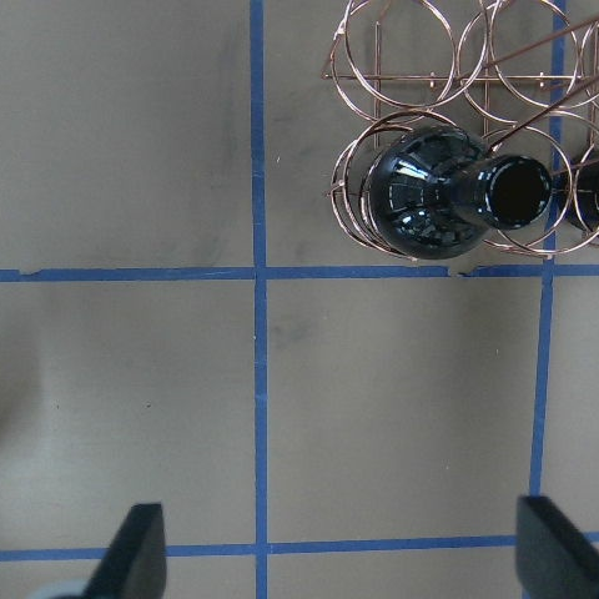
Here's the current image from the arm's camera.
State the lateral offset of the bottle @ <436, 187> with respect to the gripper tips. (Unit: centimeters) It comes to 5.6 centimeters to the right.
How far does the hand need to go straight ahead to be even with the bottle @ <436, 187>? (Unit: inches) 5.0 inches from the fingertips.
